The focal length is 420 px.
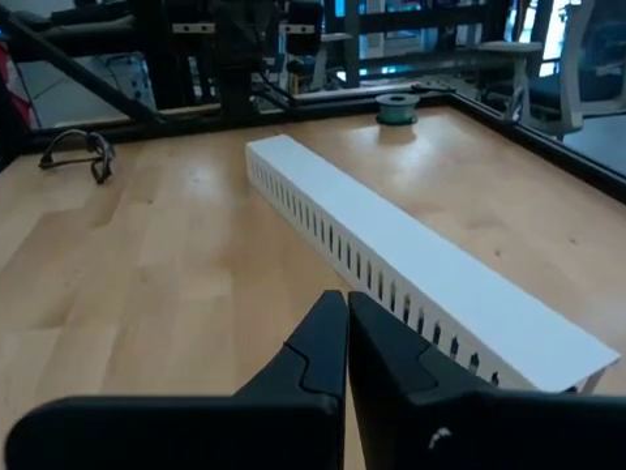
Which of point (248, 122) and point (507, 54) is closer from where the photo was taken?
point (248, 122)

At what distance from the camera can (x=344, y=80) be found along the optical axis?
7.447ft

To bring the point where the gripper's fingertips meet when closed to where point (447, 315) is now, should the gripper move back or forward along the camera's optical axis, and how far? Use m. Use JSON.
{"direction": "forward", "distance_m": 0.132}

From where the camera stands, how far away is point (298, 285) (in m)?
0.359

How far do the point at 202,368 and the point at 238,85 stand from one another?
508 mm

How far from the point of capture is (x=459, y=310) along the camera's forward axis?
0.241 m

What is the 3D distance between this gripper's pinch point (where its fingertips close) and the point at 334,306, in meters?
0.015

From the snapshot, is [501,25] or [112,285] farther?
[501,25]

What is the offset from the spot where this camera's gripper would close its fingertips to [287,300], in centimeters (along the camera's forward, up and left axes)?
(23.5, -3.3, 2.8)

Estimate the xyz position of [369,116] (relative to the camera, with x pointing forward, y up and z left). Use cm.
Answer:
(72.5, 19.8, -9.5)

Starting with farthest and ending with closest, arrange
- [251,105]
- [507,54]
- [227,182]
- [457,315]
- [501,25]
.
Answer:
[501,25] > [507,54] > [251,105] > [227,182] > [457,315]

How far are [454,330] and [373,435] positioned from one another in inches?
7.00

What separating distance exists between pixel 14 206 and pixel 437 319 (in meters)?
0.511

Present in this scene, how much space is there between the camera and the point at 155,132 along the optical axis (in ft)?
2.257

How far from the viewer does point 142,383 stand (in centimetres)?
28.5

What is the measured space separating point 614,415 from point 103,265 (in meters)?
0.416

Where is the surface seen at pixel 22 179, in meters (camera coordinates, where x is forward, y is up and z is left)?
(0.579, 0.077, 0.403)

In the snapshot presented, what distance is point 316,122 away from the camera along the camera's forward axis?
28.06 inches

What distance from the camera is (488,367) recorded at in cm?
22.1

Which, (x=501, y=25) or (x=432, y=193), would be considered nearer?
(x=432, y=193)

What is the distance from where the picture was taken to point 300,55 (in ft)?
1.849

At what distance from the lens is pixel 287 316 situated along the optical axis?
32.9 centimetres

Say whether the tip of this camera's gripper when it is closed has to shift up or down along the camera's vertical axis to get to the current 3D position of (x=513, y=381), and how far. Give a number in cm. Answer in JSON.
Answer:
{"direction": "down", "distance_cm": 5.1}

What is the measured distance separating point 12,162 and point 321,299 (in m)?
0.723

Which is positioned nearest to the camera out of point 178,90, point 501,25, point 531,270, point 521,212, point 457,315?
point 457,315

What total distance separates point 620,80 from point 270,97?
61.59 inches

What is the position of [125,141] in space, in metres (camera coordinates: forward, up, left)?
(0.687, 0.151, 0.304)
